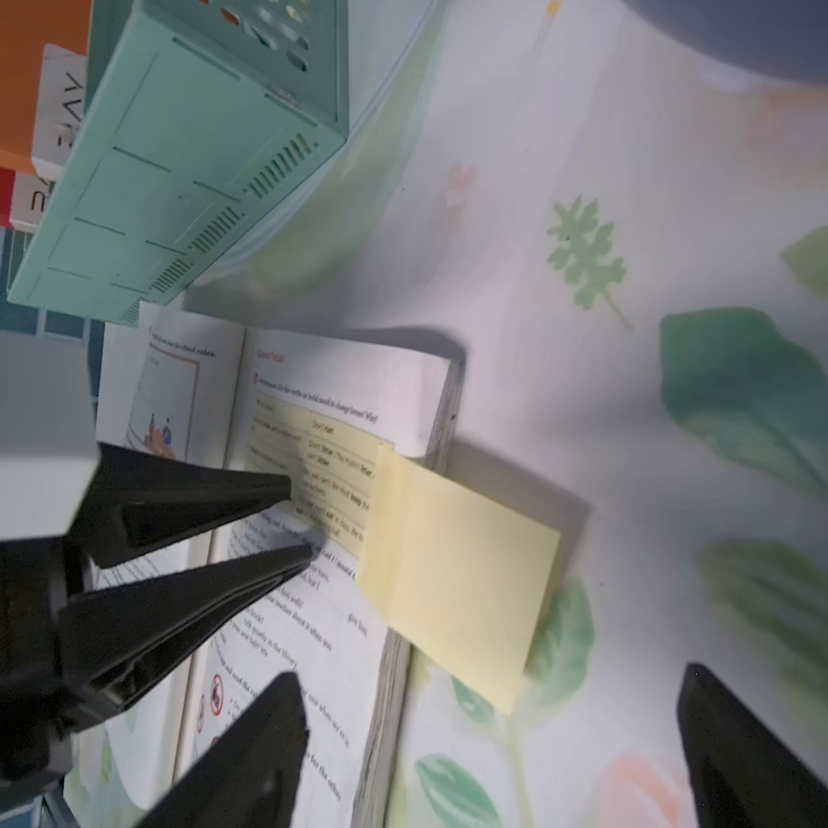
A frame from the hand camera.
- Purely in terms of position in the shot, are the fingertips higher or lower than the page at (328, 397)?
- Lower.
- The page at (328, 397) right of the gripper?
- No.
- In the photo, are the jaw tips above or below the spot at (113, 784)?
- Above.
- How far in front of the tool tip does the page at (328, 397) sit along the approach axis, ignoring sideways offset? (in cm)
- Around 12.8 centimetres.
